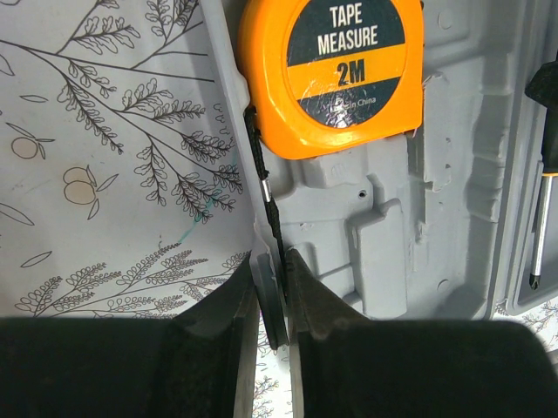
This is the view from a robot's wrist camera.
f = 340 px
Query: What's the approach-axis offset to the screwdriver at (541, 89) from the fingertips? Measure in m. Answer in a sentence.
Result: Counting only the direction the gripper points, the screwdriver at (541, 89) is ahead of the jaw tips by 0.039 m.
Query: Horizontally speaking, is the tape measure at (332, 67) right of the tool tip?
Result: yes
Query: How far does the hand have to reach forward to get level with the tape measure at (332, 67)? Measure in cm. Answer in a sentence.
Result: Along where the gripper points, the separation between its tips and the tape measure at (332, 67) is 1.6 cm.
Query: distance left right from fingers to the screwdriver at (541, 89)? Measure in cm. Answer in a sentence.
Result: The lateral move that lines the hand up with the screwdriver at (541, 89) is 10.6 cm to the right.
